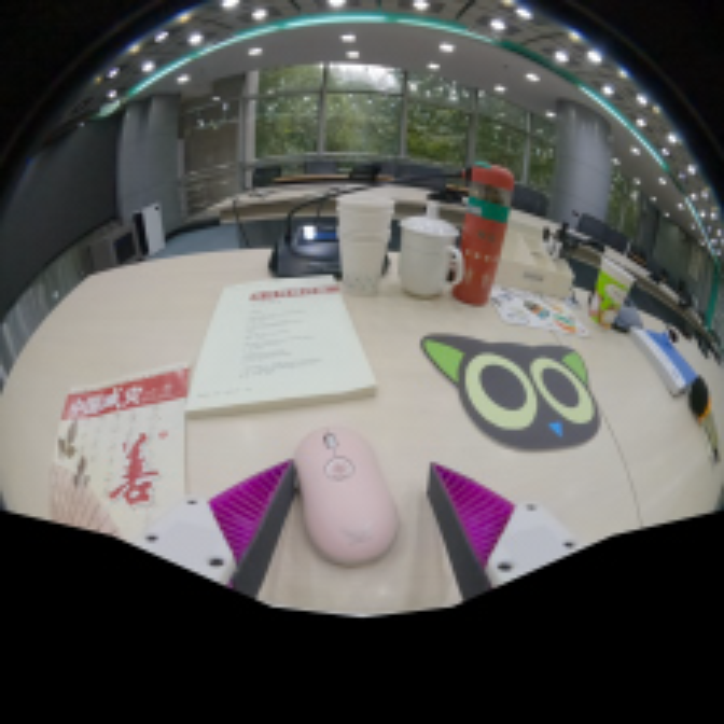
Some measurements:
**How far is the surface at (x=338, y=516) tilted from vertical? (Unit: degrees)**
72°

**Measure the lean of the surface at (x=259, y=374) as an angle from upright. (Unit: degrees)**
89°

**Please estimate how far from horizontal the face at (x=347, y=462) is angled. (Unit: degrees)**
10°

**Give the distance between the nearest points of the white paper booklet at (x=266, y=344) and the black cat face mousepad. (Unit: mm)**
73 mm

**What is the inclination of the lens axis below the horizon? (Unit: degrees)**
41°

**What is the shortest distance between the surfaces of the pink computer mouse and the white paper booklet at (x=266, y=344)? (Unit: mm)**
58 mm

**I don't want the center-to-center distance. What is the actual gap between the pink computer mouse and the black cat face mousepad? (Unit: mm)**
116 mm

